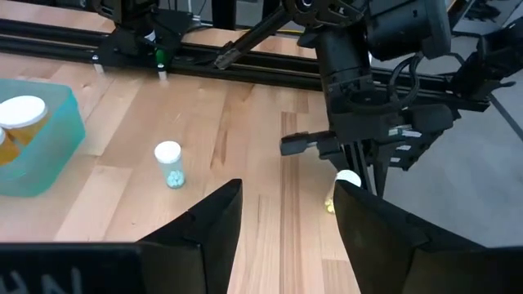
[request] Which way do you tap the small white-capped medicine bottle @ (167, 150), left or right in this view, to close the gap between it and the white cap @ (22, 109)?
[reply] left
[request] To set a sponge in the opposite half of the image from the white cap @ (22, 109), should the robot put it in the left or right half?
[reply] right
